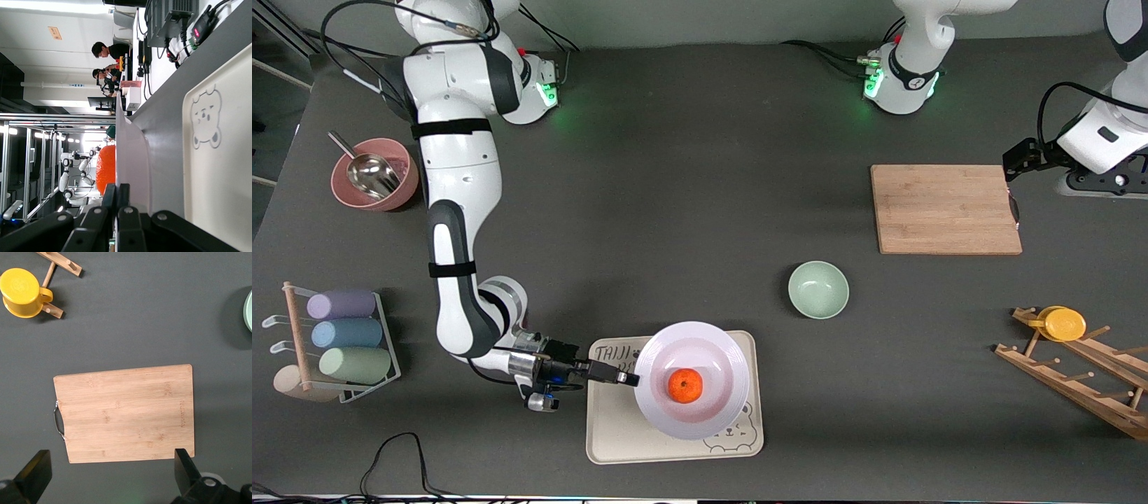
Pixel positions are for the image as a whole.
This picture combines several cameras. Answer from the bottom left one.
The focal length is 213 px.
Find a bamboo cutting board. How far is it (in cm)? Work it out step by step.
Pixel: (125, 412)
Opposite edges: (63, 420), (193, 410)
Apparent span = √((193 − 63)² + (420 − 410)²) = 130 px
Physical span ≈ 32.5 cm
Depth = focal length × physical span ÷ apparent span = 213 × 32.5 ÷ 130 = 53.2 cm
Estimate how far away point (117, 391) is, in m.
0.513
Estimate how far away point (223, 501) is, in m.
0.098
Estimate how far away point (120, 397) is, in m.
0.516
